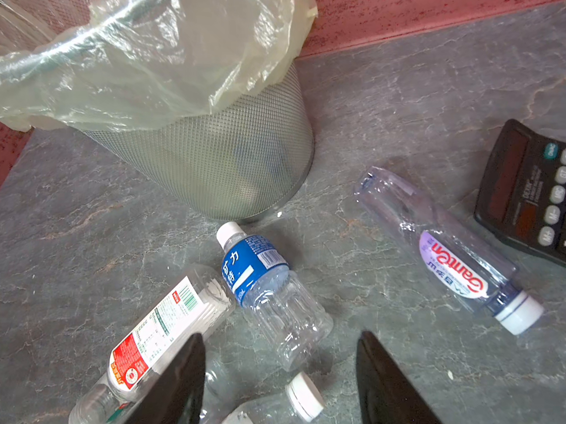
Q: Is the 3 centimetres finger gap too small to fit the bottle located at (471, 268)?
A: yes
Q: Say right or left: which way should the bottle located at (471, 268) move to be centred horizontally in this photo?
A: left
